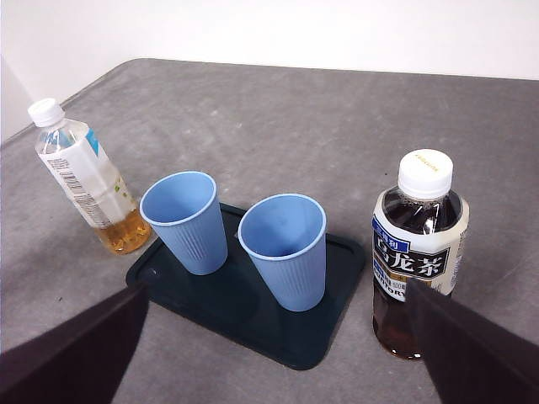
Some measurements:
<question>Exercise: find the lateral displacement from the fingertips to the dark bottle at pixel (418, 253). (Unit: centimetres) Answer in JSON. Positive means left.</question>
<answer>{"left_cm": -8.8}</answer>
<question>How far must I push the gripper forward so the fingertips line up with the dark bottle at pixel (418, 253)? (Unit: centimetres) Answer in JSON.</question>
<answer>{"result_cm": 10.5}</answer>
